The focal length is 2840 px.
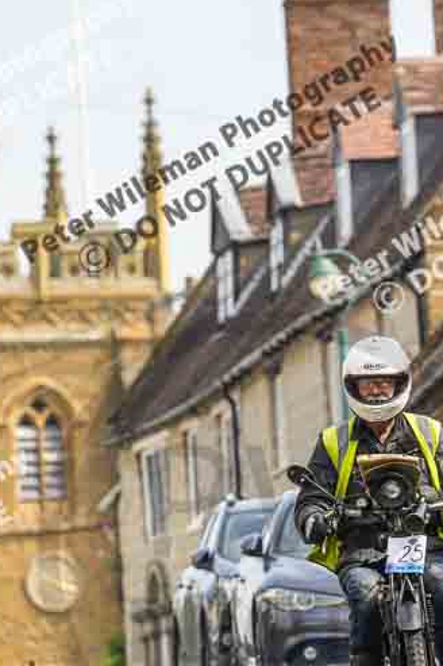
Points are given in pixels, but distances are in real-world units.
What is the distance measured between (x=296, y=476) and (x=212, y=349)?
47.2 m

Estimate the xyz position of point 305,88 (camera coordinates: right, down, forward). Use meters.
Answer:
(1.46, -4.22, 48.97)

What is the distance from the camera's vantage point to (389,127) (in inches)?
1854

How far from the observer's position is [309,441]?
156 feet

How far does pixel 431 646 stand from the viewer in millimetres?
11177

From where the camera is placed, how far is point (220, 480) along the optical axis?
179 feet

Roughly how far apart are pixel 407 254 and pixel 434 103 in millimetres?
3367

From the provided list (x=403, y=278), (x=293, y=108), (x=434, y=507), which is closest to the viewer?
(x=434, y=507)

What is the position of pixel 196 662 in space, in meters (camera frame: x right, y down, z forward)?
(-0.23, 3.06, 26.32)

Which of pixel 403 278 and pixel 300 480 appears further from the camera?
pixel 403 278

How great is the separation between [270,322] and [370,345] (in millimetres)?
39501

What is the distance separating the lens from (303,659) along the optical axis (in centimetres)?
2123

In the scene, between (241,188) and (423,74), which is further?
(241,188)

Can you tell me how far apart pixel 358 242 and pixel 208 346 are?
15385 mm

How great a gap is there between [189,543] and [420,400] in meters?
20.9

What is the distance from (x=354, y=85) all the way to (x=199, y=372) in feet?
36.4

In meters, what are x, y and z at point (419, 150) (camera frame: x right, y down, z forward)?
(2.99, -2.75, 42.79)

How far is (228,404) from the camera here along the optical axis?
174 feet

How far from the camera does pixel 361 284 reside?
41228mm

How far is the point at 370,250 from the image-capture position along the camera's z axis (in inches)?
1691

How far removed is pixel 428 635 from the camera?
439 inches

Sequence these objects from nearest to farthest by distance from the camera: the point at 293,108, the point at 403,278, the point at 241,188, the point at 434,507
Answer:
the point at 434,507 → the point at 403,278 → the point at 293,108 → the point at 241,188
